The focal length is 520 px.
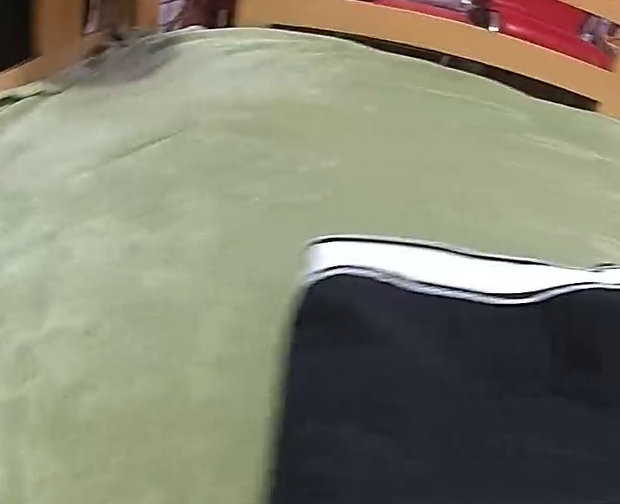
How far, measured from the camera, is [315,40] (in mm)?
830

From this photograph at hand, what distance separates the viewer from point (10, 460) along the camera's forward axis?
0.220 meters

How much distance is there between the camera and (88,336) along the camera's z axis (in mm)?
296

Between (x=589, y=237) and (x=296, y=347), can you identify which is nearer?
(x=296, y=347)

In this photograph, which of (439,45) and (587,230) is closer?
(587,230)

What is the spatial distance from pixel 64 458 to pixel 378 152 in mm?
427

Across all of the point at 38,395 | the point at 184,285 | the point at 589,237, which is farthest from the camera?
the point at 589,237

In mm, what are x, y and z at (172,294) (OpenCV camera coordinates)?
(-91, 24, 332)

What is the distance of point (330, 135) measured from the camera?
22.41 inches

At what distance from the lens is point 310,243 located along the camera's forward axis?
1.289ft

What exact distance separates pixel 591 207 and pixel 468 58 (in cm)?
42.0

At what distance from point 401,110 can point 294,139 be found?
0.584 ft

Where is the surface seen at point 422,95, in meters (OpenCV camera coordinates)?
(0.149, -0.232, 0.710)

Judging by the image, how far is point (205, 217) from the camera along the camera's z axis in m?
0.412

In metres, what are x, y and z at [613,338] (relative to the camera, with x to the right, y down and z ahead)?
(0.176, 0.044, 0.260)

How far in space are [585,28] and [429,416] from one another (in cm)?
206.3

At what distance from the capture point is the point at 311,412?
0.220 meters

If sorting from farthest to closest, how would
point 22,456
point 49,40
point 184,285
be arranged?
point 49,40, point 184,285, point 22,456

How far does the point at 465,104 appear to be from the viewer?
0.703 metres

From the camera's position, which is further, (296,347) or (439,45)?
(439,45)

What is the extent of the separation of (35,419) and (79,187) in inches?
10.25

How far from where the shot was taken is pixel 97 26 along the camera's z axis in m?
0.837

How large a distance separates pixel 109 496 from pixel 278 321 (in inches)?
5.88
